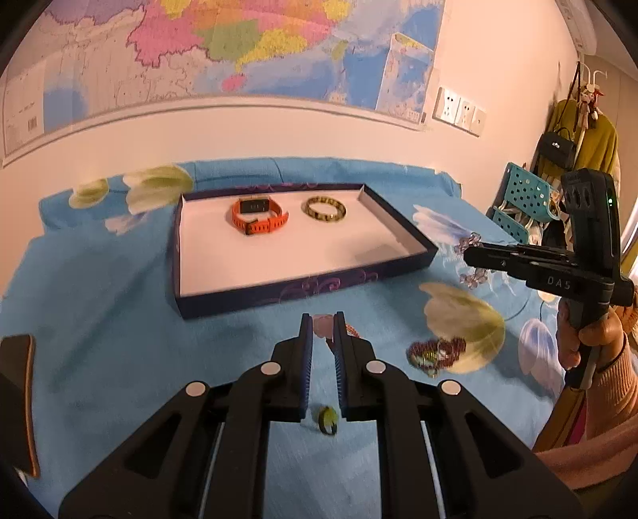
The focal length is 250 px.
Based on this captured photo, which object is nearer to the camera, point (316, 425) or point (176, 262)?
point (316, 425)

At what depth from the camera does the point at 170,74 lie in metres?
0.234

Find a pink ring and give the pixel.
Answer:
(324, 324)

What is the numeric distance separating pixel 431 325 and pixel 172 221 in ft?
1.098

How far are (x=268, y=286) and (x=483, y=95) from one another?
2.560 ft

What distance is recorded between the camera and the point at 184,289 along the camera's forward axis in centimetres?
20.4

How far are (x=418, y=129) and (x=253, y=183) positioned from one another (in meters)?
0.402

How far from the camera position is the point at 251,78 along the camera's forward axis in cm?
29.8

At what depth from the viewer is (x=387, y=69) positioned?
0.365 metres

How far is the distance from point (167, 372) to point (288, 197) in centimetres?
28.4

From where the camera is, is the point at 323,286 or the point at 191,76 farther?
the point at 191,76

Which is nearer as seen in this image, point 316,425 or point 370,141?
point 316,425

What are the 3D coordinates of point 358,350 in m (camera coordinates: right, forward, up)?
(0.014, 0.088, -0.035)

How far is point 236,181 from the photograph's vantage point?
37.6 cm

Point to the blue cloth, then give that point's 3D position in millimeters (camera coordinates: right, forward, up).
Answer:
(119, 339), at (-171, 147, -69)

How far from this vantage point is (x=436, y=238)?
370mm

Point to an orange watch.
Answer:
(259, 215)

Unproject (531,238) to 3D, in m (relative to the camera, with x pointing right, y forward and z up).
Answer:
(0.865, 0.729, 0.081)

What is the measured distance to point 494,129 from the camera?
59.0cm

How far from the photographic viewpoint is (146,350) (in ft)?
0.493

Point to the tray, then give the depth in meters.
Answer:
[302, 286], 0.216 meters
